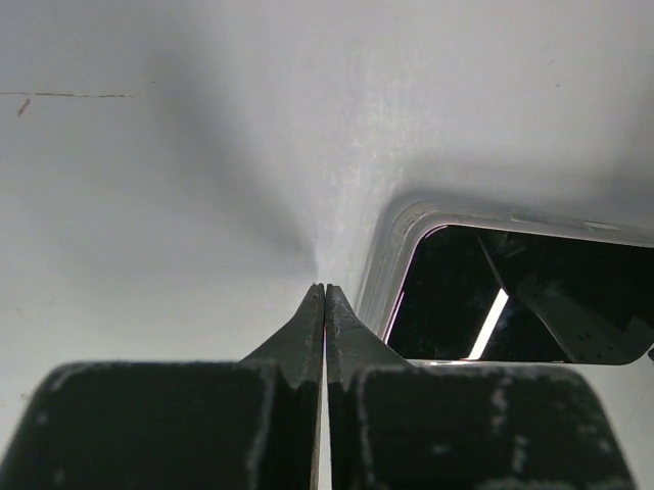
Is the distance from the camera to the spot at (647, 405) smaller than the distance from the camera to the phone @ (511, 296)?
Nope
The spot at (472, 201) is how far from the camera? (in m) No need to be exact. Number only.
0.16
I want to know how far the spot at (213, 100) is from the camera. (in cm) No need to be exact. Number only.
13
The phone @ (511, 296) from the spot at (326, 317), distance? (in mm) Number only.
101
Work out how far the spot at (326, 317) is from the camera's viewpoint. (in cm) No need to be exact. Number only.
11
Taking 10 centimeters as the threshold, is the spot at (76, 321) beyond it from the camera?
Yep
